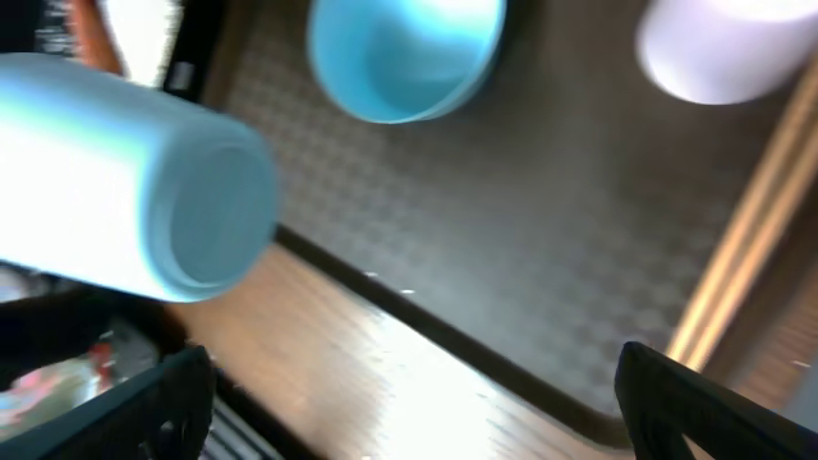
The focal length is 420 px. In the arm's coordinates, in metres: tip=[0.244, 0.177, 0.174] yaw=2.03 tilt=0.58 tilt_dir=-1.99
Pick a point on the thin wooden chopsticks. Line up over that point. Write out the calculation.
Thin wooden chopsticks: at (734, 267)
Spot straight below the gripper: (517, 284)
Error right in the picture ≈ 0.111 m
Error up in the picture ≈ 0.015 m
Picture right, in the arm's axes = (cos(yaw), sin(yaw)) = (cos(2.03), sin(2.03)) = (-0.443, 0.896)
Picture up, in the arm's axes = (-sin(yaw), cos(yaw)) = (-0.896, -0.443)
Move = error right × picture right + error up × picture up = 0.111 × (-0.443, 0.896) + 0.015 × (-0.896, -0.443) = (-0.063, 0.093) m
New position = tip + move = (0.244, 0.177) + (-0.063, 0.093) = (0.181, 0.270) m
Length of the move = √((-0.063)² + 0.093²) = 0.112 m
Already lined up (within 0.02 m)? 0.112 ≥ 0.02, so no
